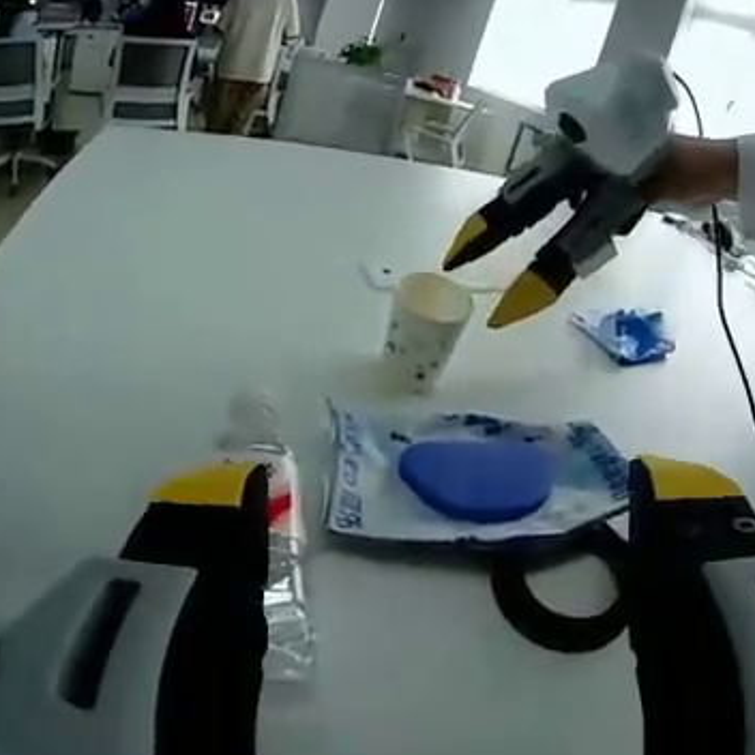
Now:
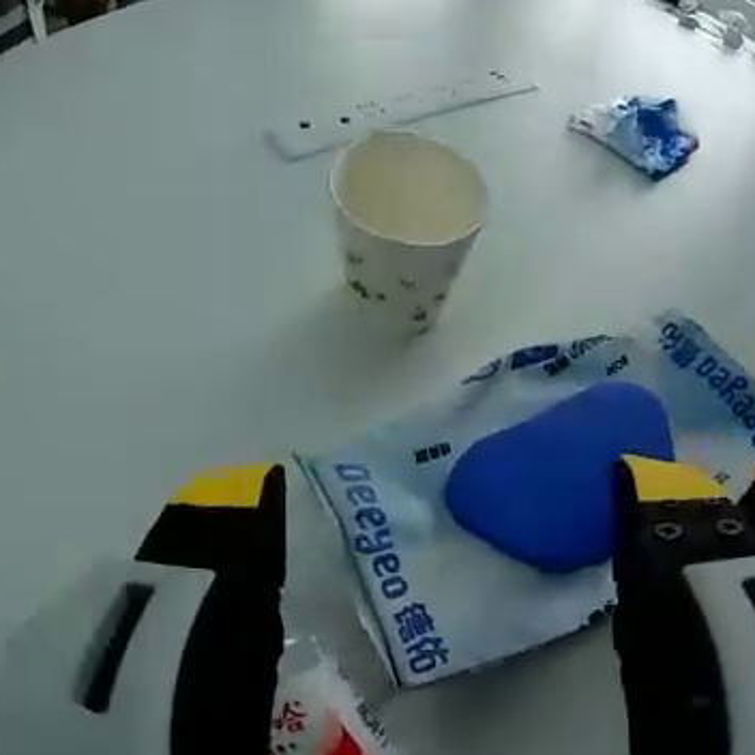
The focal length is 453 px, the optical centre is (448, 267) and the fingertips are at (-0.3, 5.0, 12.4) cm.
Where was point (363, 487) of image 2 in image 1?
[356, 429]
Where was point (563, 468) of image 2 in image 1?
[474, 472]
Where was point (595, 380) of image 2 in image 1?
[514, 442]
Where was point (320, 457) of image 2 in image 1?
[339, 407]
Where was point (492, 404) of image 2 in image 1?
[444, 433]
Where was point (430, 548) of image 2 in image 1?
[378, 476]
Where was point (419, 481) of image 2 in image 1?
[387, 447]
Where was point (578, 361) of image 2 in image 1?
[508, 430]
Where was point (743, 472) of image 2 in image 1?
[598, 509]
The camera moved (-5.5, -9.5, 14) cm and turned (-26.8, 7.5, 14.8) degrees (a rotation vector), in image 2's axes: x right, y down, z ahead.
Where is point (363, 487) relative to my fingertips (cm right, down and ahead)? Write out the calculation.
In image 1: (356, 429)
Lens distortion: large, but it mostly cancels out here
Without the rotation = (356, 429) rotated by (26.8, -7.5, -14.8) degrees = (316, 239)
Disparity in y = 239 − 487 = -248 px
Pixels from centre = 239 − 267 = -28 px
Depth = (focal length × move down − pixels from centre × move ahead) / disparity = (453 × (-9.5) − (-28) × 14) / (-248) = (-4303.5 − (-392)) / (-248) = -3911.5 / (-248) = 15.8 cm
Right of the camera ≈ -3.3 cm
Down from the camera ≈ 8.5 cm
Offset = (right, down, depth) − fingertips = (-3.3, 8.5, 15.8) − (-0.3, 5.0, 12.4) = (-3.0, 3.5, 3.4) cm
Would the fingertips close on that exact spot? no
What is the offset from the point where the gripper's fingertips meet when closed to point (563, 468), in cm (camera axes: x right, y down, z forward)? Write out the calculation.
In image 1: (474, 472)
Lens distortion: large, but it mostly cancels out here
Without the rotation = (474, 472) rotated by (26.8, -7.5, -14.8) degrees = (435, 245)
Disparity in y = 245 − 468 = -223 px
Pixels from centre = 245 − 267 = -22 px
Depth = (focal length × move down − pixels from centre × move ahead) / disparity = (453 × (-9.5) − (-22) × 14) / (-223) = (-4303.5 − (-308)) / (-223) = -3995.5 / (-223) = 17.9 cm
Right of the camera ≈ 5.0 cm
Down from the camera ≈ 8.7 cm
Offset = (right, down, depth) − fingertips = (5.0, 8.7, 17.9) − (-0.3, 5.0, 12.4) = (5.3, 3.7, 5.5) cm
Would the fingertips close on that exact spot? no
